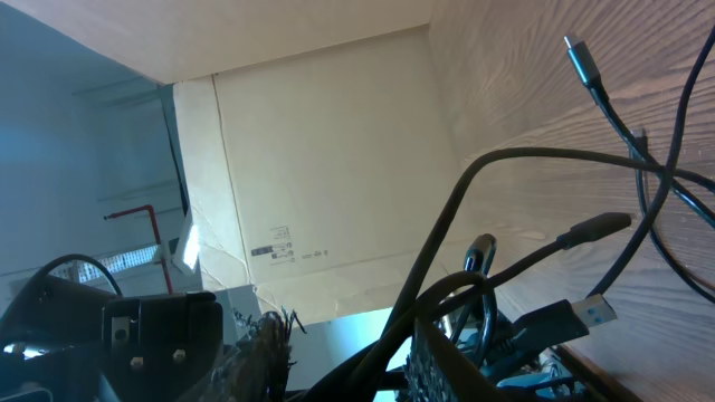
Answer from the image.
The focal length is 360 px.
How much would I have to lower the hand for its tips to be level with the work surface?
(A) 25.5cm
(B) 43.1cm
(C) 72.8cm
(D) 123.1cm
A
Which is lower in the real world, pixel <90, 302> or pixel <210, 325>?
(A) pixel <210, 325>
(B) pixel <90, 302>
A
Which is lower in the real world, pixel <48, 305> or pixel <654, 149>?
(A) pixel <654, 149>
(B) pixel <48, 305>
A
